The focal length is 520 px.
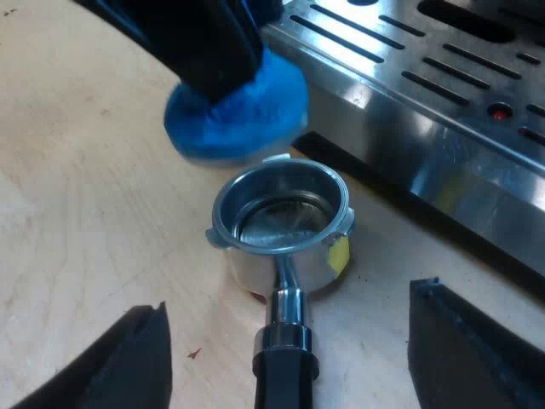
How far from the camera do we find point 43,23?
0.43 m

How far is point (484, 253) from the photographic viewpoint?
0.24 m

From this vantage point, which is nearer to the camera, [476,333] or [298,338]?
[476,333]

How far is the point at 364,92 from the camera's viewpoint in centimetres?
24.6

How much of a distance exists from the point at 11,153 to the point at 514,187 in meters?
0.28

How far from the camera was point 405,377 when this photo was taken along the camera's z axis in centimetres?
21.2

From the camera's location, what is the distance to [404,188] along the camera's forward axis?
0.799ft

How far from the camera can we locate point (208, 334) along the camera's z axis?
23.2 centimetres

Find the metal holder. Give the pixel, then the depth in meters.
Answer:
(255, 264), 0.212 meters

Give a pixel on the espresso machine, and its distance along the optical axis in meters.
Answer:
(427, 111), 0.232 meters

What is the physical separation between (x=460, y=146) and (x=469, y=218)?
0.102ft

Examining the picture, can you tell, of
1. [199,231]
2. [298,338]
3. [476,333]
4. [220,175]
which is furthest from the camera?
[220,175]

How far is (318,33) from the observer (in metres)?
0.28

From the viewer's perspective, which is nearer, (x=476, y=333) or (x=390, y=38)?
(x=476, y=333)

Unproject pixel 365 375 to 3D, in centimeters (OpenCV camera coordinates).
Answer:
(3.5, 6.6, 21.3)

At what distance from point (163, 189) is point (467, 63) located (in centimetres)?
17.1

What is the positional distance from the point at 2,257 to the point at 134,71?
0.545ft

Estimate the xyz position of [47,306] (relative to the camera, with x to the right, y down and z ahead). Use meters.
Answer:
(-0.110, 0.044, 0.248)

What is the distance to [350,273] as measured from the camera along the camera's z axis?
0.25 metres
